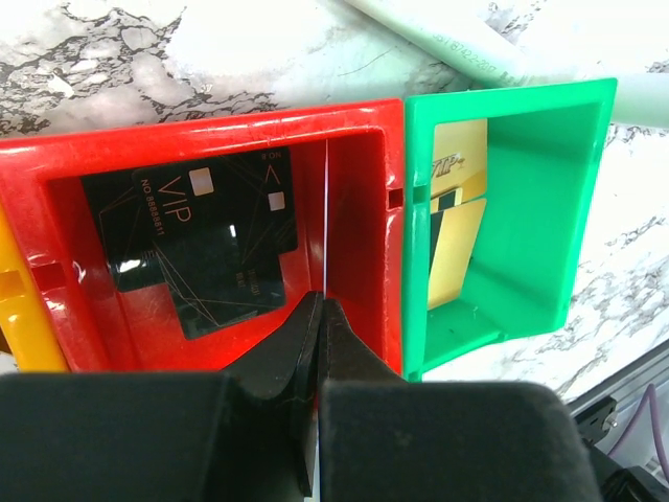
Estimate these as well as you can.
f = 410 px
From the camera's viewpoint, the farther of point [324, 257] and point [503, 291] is point [503, 291].
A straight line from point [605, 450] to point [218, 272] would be 65.9 centimeters long.
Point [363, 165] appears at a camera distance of 15.6 centimeters.
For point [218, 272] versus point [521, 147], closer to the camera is point [218, 272].
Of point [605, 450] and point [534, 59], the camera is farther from point [605, 450].
